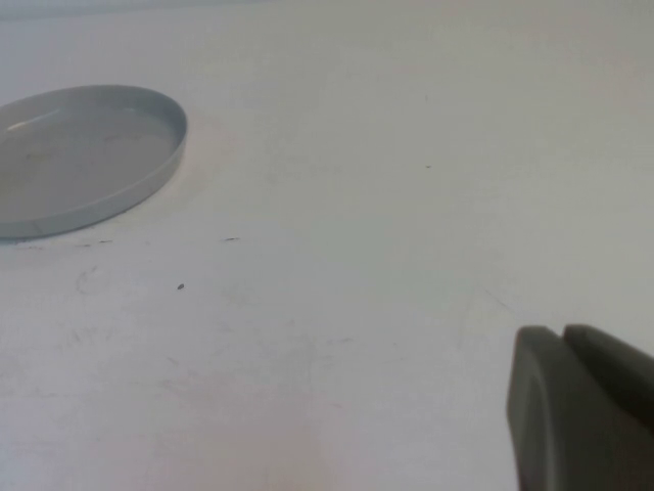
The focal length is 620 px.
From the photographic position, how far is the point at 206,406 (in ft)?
0.946

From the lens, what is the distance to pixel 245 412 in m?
0.284

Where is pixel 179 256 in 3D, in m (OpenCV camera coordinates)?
(-0.088, -0.002, 0.375)

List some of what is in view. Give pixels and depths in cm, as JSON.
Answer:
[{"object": "desk", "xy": [358, 257], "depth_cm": 36.4}]

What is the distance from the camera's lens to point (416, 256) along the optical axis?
362 mm

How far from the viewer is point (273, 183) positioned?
0.430 meters

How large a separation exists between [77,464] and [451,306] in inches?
7.65

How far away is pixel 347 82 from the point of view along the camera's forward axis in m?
0.550

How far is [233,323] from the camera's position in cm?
32.8

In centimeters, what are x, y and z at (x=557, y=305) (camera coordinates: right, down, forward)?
(12.1, 2.4, 32.5)

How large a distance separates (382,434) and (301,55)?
0.432m

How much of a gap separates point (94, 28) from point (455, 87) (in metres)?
0.419

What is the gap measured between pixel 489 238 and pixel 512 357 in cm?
9.3

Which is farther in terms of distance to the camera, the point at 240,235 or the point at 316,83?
the point at 316,83

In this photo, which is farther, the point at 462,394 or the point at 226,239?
the point at 226,239

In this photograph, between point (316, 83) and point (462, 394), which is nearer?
point (462, 394)

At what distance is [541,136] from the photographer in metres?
0.458

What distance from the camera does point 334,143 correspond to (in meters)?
0.469
